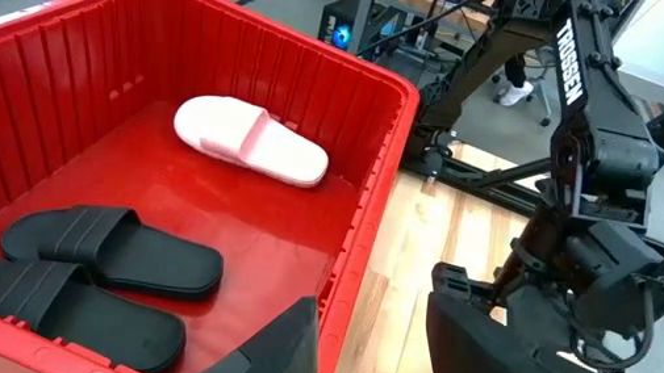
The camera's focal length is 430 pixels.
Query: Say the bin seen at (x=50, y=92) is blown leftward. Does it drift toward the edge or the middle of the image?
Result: the edge
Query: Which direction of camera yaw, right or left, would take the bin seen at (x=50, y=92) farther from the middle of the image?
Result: right
